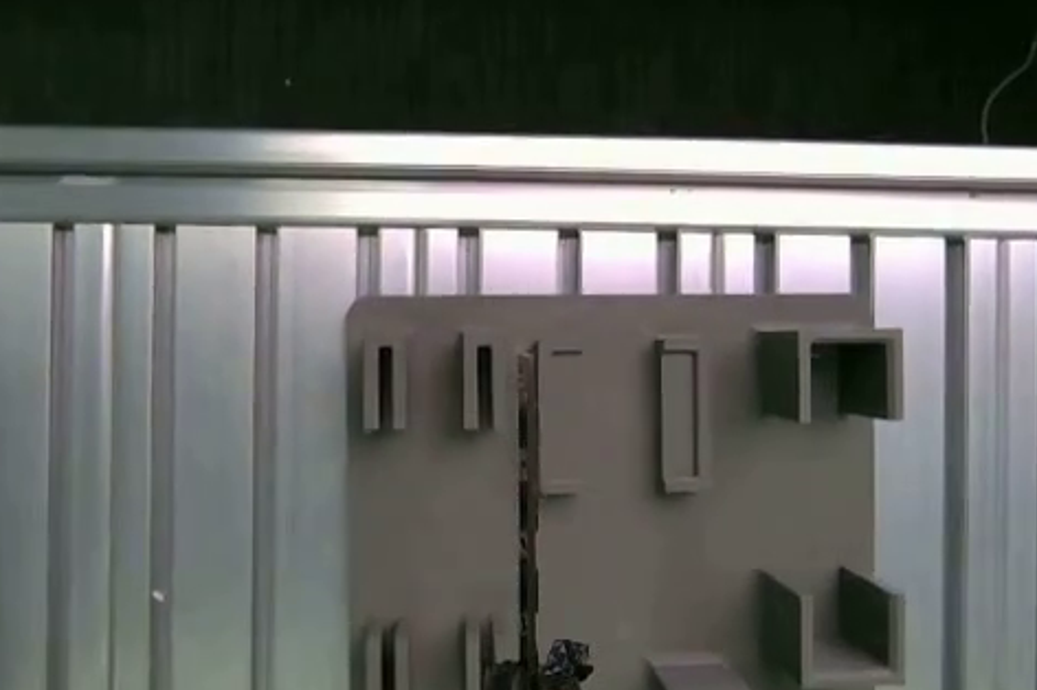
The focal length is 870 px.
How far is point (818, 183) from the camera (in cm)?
35.3
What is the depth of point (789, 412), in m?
0.314
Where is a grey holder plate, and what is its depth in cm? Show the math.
Position in the image: (704, 449)
Opposite edges: (350, 545), (871, 541)
Size in the image = √((871 - 350)² + (545 - 541)²) = 521 px
Physical size ≈ 20.5 cm
Distance from the camera = focal length × physical size / size in the image = 870 × 20.5 / 521 = 34.2 cm
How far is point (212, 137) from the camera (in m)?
0.339
